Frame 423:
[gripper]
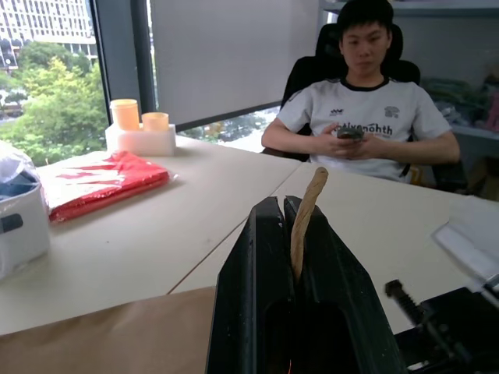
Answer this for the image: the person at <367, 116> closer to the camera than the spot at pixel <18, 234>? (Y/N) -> N.
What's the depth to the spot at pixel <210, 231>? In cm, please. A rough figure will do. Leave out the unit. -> 47
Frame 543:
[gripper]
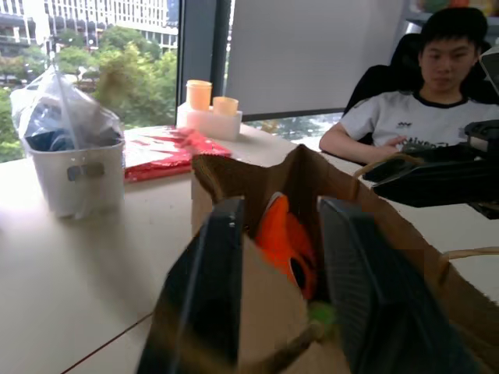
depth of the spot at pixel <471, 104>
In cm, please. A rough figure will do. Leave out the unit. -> 90
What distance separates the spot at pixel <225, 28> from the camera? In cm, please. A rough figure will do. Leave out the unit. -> 83
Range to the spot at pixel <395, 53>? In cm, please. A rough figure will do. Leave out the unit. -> 100
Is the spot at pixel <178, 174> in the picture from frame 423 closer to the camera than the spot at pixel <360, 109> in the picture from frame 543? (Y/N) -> Y.
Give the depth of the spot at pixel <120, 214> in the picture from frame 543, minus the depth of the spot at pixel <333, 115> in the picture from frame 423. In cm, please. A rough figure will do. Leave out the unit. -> -57
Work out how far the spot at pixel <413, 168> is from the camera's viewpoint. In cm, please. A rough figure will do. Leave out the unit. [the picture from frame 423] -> 105
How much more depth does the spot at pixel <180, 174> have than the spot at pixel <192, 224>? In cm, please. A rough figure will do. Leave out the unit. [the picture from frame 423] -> 17
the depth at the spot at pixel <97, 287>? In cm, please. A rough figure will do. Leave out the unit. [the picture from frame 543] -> 31
